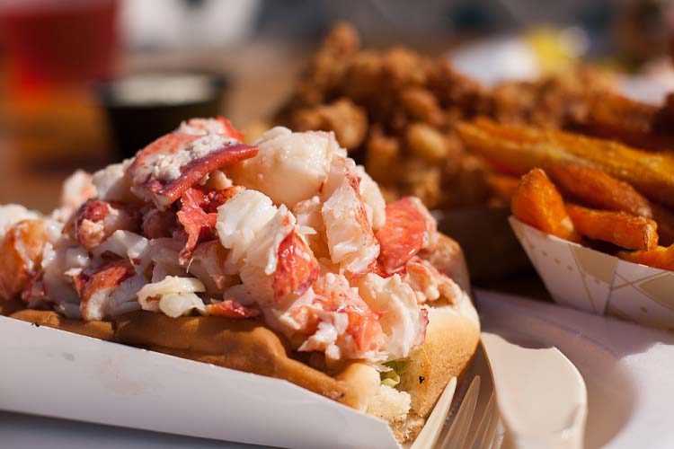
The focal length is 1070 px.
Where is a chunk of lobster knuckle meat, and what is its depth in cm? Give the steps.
Location: (181, 164)
Edges: (131, 182), (254, 146)
Apparent size = sqrt((254 - 131)^2 + (182 - 146)^2) = 128 px
Real size ≈ 3.6 cm
Depth = focal length * real size / apparent size = 1070 * 3.6 / 128 = 30.1 cm
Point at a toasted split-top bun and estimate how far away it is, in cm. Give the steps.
Location: (277, 356)
Edges: (14, 317), (471, 353)
Apparent size = sqrt((471 - 14)^2 + (353 - 317)^2) = 458 px
Real size ≈ 12.5 cm
Depth = focal length * real size / apparent size = 1070 * 12.5 / 458 = 29.2 cm
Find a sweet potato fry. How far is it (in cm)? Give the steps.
Location: (598, 189)
Edges: (545, 168), (651, 210)
Apparent size = sqrt((651 - 545)^2 + (210 - 168)^2) = 114 px
Real size ≈ 3.6 cm
Depth = focal length * real size / apparent size = 1070 * 3.6 / 114 = 33.8 cm
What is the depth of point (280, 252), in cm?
27.5
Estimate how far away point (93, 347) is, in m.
0.283
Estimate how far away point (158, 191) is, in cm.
29.5
